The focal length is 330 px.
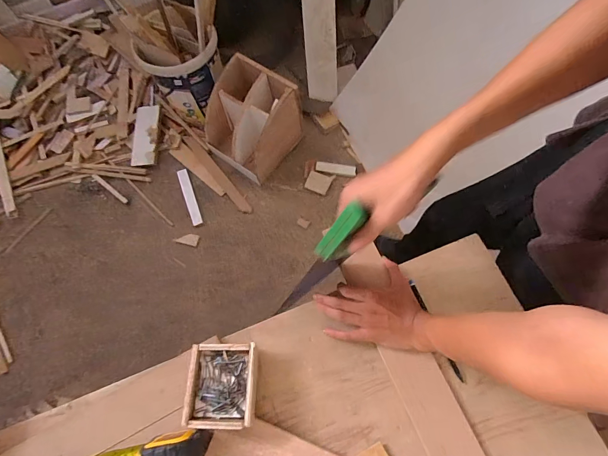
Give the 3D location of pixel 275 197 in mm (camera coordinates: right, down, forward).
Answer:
(-121, -128, 1407)

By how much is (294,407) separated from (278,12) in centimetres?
203.7

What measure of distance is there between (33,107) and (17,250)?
63.4cm

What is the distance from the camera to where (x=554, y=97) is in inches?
12.04

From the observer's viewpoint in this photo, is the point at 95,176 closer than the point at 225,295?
No

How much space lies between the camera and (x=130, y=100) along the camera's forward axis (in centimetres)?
151.9

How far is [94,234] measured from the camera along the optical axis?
1.397 meters

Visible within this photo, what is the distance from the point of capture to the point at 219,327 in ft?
4.068

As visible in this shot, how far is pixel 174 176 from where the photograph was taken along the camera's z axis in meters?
1.419

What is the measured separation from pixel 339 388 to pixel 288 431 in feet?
0.316

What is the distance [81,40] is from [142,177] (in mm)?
759

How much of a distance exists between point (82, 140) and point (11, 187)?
342 mm

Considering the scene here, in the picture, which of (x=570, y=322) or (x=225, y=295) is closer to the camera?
(x=570, y=322)

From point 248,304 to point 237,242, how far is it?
258 mm

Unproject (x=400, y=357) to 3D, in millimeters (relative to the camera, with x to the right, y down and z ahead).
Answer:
(151, 204, 517)

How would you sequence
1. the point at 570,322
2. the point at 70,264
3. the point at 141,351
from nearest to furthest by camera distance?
1. the point at 570,322
2. the point at 141,351
3. the point at 70,264

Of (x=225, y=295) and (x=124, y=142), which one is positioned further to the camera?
(x=124, y=142)

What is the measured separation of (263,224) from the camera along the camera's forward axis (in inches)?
54.05

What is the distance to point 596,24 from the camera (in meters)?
0.273

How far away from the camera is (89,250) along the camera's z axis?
4.529 feet

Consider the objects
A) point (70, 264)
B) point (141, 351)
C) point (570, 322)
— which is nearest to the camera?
point (570, 322)

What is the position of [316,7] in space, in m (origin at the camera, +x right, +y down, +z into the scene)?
(0.051, -0.890, 1.337)

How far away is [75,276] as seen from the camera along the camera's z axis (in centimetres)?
135.4
